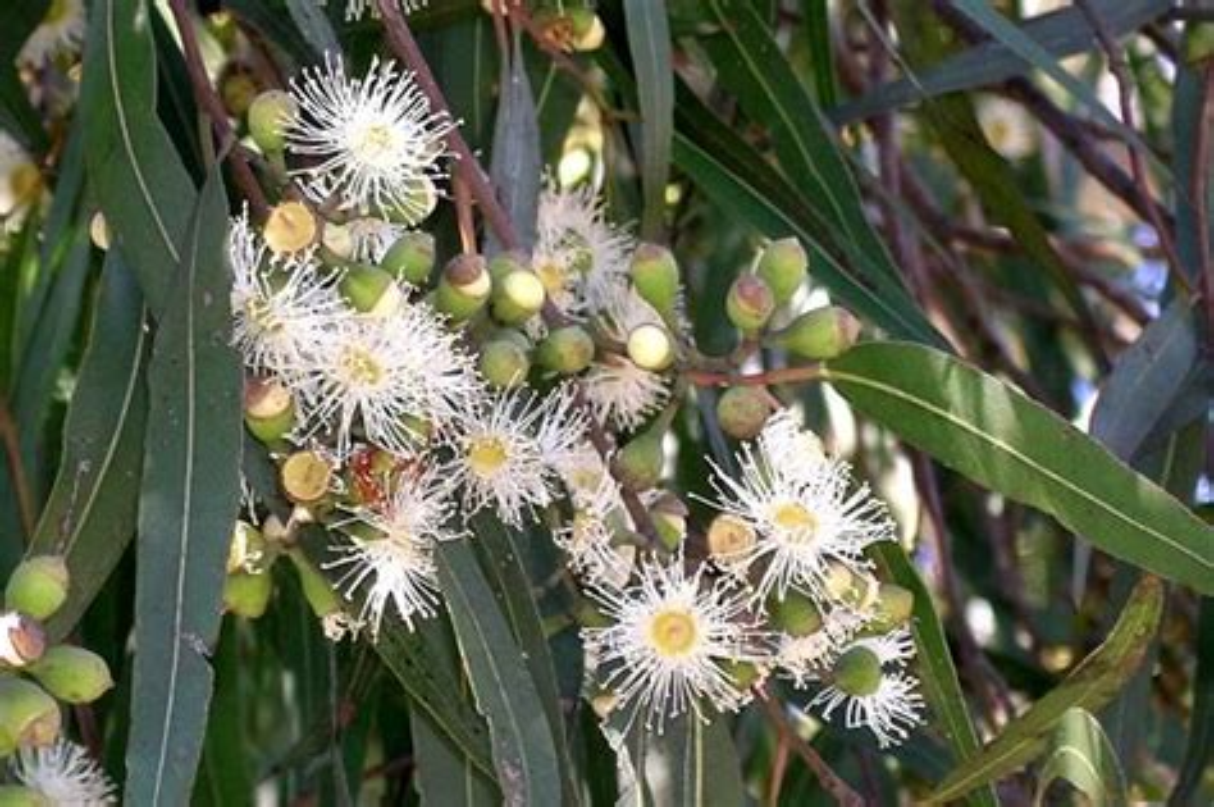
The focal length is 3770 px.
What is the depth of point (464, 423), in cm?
52.3
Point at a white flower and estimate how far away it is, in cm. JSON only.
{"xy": [800, 513], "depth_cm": 52.2}
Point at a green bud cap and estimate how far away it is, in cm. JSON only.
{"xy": [72, 675], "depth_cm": 49.3}
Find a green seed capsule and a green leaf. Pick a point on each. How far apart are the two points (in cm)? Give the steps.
Green seed capsule: at (820, 334), depth ≈ 53.3 cm
Green leaf: at (98, 447), depth ≈ 52.1 cm
Difference in the image plane ≈ 10.2 cm
Depth difference = 53.3 − 52.1 = 1.2 cm
Distance = √(difference in the image plane² + depth difference²) = √(10.2² + 1.2²) = 10.3 cm
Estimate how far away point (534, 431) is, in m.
0.527
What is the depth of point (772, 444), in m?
0.528
